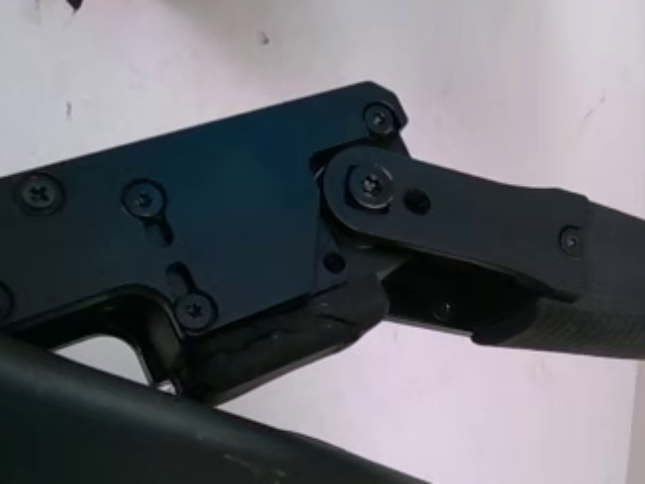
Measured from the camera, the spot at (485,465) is 416 millimeters away.
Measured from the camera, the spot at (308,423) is 298 millimeters away.
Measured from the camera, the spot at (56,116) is 221 millimeters away.
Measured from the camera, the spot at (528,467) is 463 millimeters away.
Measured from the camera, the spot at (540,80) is 539 millimeters away.
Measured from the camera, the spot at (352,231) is 88 millimeters away.
